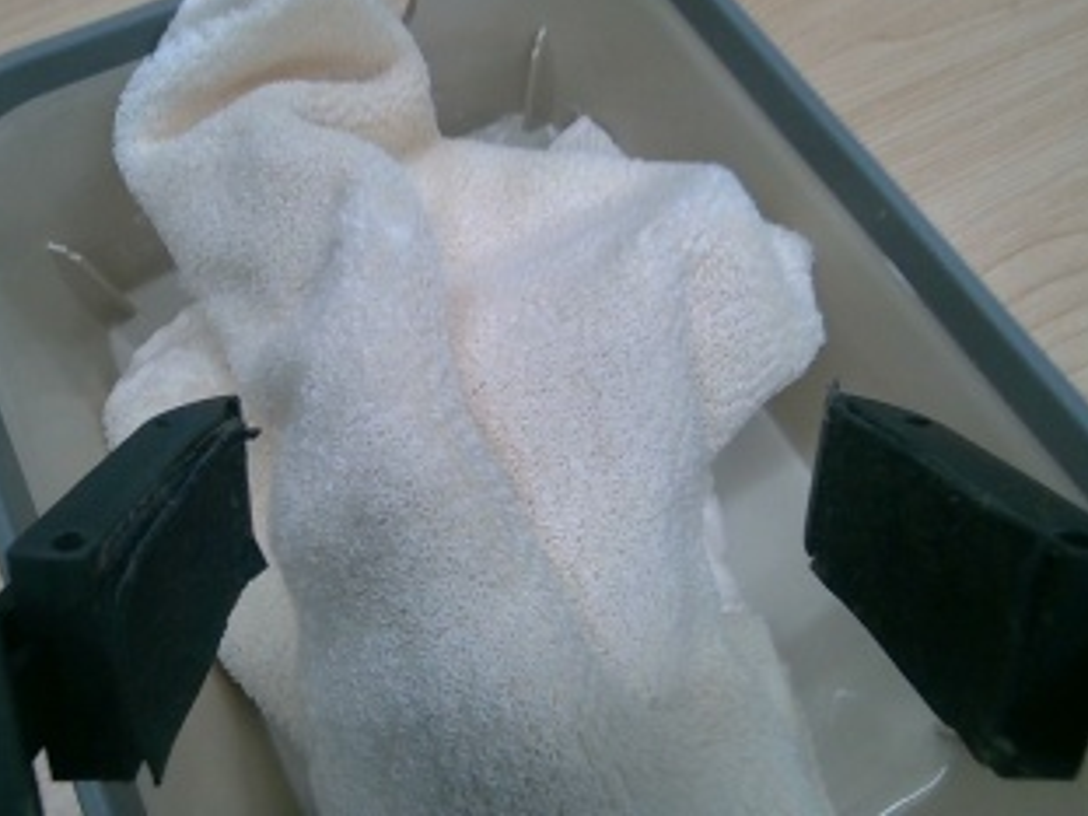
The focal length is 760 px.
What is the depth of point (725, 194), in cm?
15.7
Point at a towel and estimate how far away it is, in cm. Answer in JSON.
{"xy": [498, 323], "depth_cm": 15.5}
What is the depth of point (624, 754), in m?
0.113
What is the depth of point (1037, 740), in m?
0.068
